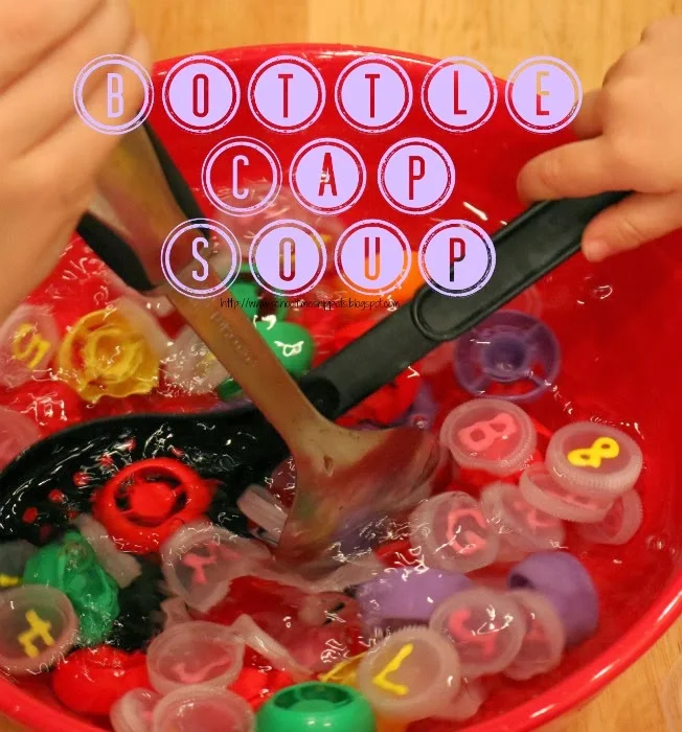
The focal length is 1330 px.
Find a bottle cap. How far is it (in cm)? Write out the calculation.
Position in the image: (150, 502)
Endpoints: (99, 522), (205, 481)
Size in the image = √((205 − 99)² + (522 − 481)²) = 114 px
Real size ≈ 4.3 cm
Distance from the camera = focal length × real size ÷ size in the image = 1330 × 4.3 ÷ 114 = 50.2 cm
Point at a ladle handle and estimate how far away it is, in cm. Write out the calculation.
Position in the image: (454, 315)
Endpoints: (316, 403), (623, 192)
Size in the image = √((623 − 316)² + (403 − 192)²) = 373 px
Real size ≈ 13.2 cm
Distance from the camera = focal length × real size ÷ size in the image = 1330 × 13.2 ÷ 373 = 47.1 cm
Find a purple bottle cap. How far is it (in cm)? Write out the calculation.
Position in the image: (407, 596)
Endpoints: (361, 608), (470, 579)
Size in the image = √((470 − 361)² + (608 − 579)²) = 113 px
Real size ≈ 4.1 cm
Distance from the camera = focal length × real size ÷ size in the image = 1330 × 4.1 ÷ 113 = 48.3 cm
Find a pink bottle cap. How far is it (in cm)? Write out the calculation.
Position in the image: (207, 562)
Endpoints: (163, 575), (264, 546)
Size in the image = √((264 − 163)² + (575 − 546)²) = 105 px
Real size ≈ 3.9 cm
Distance from the camera = focal length × real size ÷ size in the image = 1330 × 3.9 ÷ 105 = 49.4 cm
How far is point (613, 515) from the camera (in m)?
0.512
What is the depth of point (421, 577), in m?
0.484
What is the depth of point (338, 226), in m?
0.567
